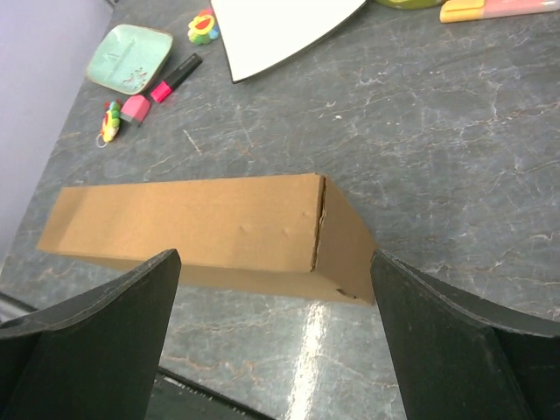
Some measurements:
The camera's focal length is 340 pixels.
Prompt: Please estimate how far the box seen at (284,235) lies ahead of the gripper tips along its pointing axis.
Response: ~1.5 inches

